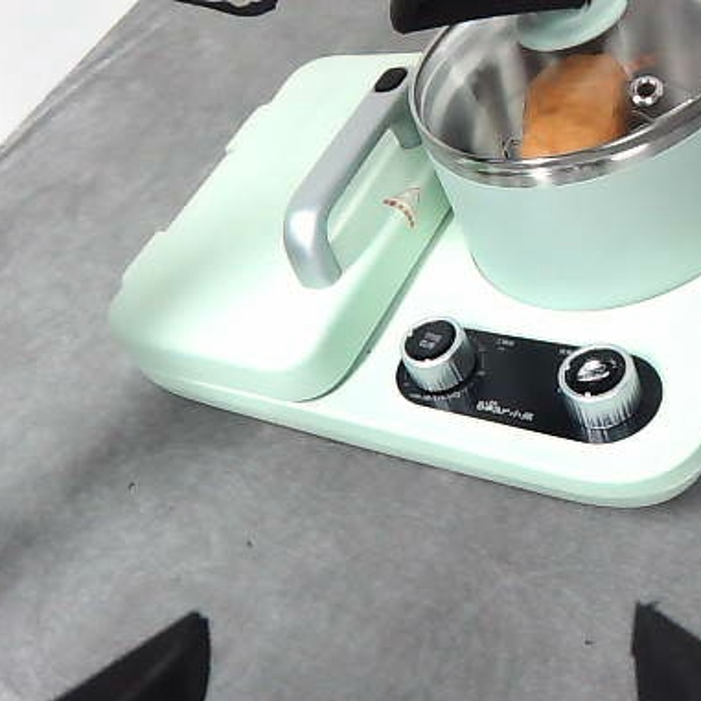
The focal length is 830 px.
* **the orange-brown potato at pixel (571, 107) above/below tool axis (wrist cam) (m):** up by 0.076
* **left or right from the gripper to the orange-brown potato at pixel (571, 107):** right
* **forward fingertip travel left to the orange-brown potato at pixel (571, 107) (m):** 0.284
